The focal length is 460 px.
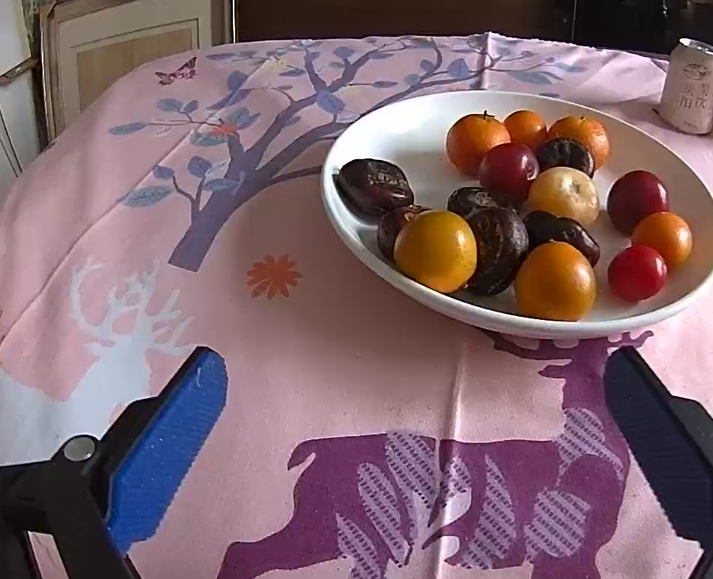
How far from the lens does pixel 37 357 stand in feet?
0.711

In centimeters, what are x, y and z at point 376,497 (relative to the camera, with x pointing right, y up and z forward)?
(0.6, -8.4, 17.3)

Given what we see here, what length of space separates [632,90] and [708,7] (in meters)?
0.852

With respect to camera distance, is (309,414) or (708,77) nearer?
(309,414)

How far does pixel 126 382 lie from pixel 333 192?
15.4 centimetres

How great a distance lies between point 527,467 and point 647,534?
0.203 ft

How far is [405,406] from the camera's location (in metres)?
0.201

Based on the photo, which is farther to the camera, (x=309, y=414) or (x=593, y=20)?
(x=593, y=20)

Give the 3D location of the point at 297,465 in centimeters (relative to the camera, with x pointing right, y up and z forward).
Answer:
(-2.6, -7.4, 18.4)

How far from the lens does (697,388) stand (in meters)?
0.183

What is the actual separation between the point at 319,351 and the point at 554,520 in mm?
132

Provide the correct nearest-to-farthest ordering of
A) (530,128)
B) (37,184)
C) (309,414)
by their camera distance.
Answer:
(309,414)
(530,128)
(37,184)

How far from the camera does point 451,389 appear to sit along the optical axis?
204 mm

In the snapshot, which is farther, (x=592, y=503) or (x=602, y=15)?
(x=602, y=15)

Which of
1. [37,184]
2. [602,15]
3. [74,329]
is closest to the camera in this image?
[74,329]

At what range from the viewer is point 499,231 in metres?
0.203

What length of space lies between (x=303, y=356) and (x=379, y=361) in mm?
36

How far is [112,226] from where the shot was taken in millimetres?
297

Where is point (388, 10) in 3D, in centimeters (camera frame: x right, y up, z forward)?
(6.6, 69.3, 100.1)

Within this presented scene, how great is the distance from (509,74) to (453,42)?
114 millimetres

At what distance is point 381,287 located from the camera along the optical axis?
9.84 inches

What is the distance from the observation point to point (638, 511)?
0.492 feet

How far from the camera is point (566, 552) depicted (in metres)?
0.146
